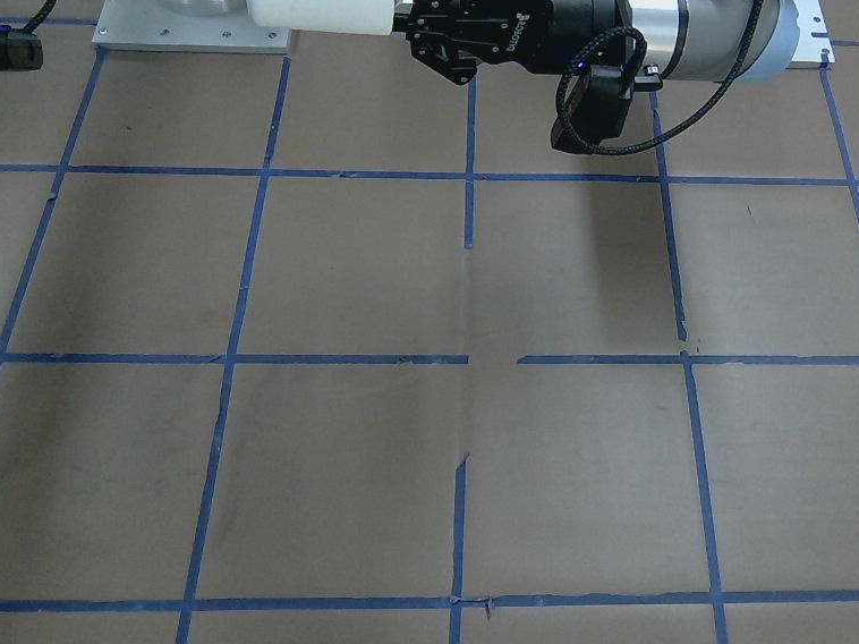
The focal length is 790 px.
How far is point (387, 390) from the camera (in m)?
0.830
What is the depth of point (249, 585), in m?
0.732
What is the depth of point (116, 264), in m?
0.892
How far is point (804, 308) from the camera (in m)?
0.902
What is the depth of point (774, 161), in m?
0.999
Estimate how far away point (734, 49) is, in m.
0.590
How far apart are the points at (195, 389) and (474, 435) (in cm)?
29.6
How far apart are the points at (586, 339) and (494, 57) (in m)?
0.381
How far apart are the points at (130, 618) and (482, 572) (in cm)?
31.8
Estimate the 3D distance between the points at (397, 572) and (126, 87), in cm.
69.9
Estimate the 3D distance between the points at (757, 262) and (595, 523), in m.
0.360
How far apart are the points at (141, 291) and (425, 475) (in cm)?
38.0
